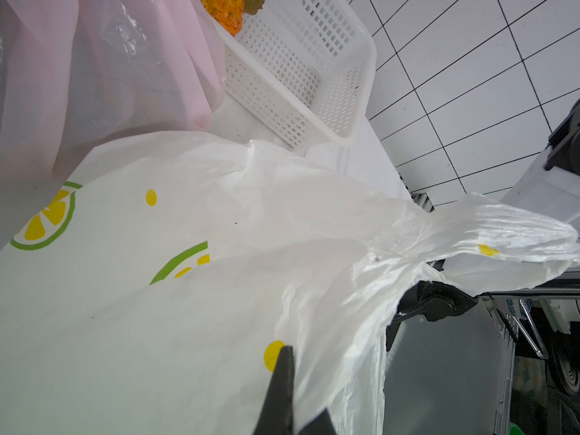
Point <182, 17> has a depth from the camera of 0.179 metres.
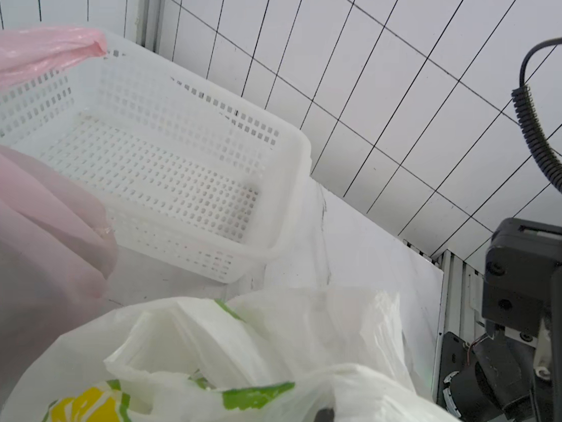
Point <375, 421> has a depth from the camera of 0.079 metres.
